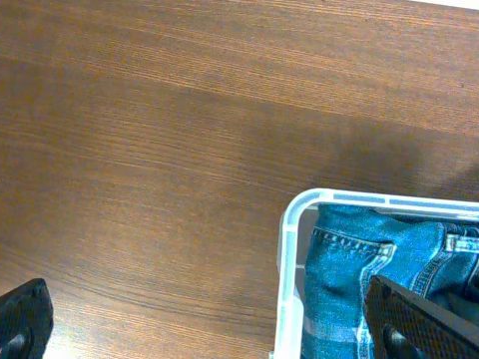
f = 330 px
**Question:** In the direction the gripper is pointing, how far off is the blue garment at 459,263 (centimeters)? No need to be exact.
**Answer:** 13 centimeters.

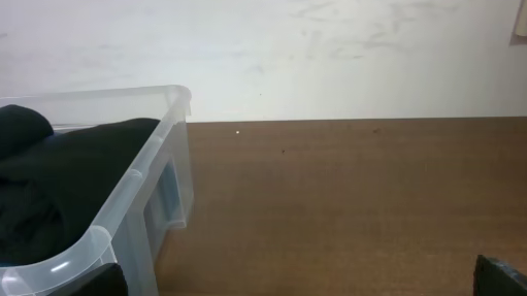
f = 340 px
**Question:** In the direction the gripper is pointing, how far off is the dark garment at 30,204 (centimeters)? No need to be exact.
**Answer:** 9 centimeters.

